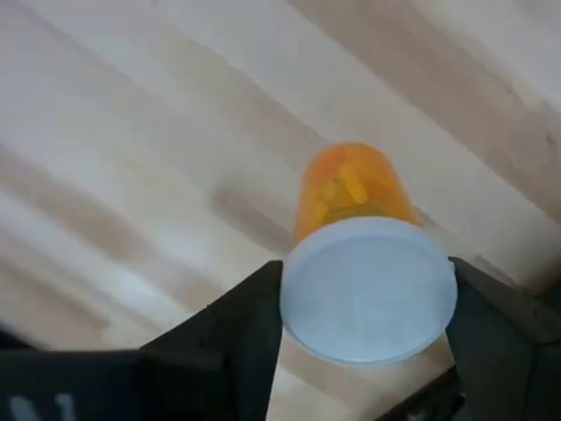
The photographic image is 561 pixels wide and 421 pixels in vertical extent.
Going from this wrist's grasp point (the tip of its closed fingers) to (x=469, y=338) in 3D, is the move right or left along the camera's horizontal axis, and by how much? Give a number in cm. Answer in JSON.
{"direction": "right", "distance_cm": 2.0}

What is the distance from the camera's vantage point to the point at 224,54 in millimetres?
206

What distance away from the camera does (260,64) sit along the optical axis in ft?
0.668

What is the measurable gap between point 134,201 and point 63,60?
0.092 meters

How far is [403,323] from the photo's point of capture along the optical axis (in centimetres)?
9.1

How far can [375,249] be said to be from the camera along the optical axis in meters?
0.085

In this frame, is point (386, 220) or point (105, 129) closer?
point (386, 220)

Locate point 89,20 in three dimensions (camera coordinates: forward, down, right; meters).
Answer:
(0.216, -0.103, -0.103)

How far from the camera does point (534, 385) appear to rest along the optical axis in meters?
0.058

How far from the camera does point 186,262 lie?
281 millimetres

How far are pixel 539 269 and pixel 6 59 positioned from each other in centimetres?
34.3

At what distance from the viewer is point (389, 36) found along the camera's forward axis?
18.1 centimetres

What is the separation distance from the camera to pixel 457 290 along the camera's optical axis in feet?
0.281

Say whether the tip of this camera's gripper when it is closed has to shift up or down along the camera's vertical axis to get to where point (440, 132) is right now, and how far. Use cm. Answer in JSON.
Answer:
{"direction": "up", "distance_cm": 6.0}

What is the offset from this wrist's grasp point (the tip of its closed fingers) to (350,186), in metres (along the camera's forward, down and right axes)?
(0.003, -0.026, -0.002)

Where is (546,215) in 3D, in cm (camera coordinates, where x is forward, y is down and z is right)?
(20.0, 0.3, 15.1)

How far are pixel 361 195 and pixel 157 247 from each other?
0.210 meters

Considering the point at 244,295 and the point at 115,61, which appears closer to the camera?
the point at 244,295

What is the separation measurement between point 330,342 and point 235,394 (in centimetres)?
3.2

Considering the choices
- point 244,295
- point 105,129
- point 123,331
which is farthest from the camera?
point 123,331

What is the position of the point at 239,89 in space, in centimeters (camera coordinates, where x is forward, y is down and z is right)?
(21.3, -6.7, -2.2)

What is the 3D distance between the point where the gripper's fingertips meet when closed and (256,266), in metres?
0.166

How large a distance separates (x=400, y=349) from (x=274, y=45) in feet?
0.533

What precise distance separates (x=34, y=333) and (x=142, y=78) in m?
0.274

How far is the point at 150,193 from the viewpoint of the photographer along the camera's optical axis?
0.854 feet

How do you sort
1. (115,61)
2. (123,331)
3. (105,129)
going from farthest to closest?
(123,331), (105,129), (115,61)

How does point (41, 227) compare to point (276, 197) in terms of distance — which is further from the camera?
point (41, 227)
